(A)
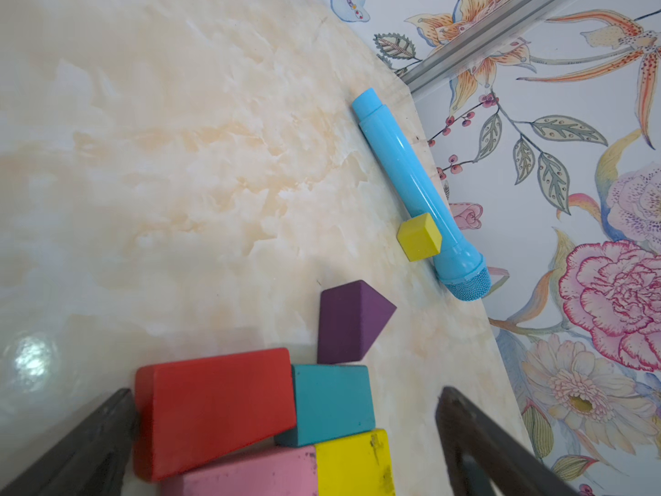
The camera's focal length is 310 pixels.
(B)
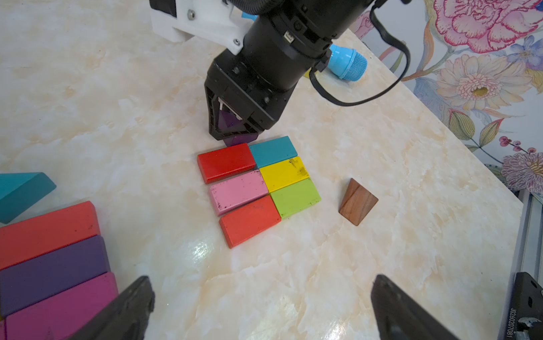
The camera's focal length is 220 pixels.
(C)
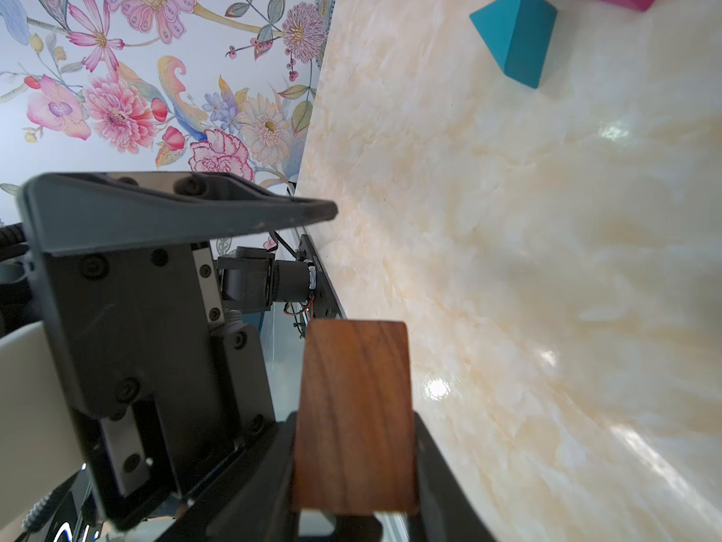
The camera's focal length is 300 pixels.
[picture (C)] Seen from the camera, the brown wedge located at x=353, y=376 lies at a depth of eight centimetres.
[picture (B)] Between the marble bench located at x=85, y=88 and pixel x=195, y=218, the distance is nineteen centimetres.
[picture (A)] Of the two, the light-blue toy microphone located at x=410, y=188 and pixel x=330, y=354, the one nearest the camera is pixel x=330, y=354.
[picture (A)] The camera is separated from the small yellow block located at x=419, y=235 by thirty centimetres.
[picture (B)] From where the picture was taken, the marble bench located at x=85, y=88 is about twenty-four centimetres away.
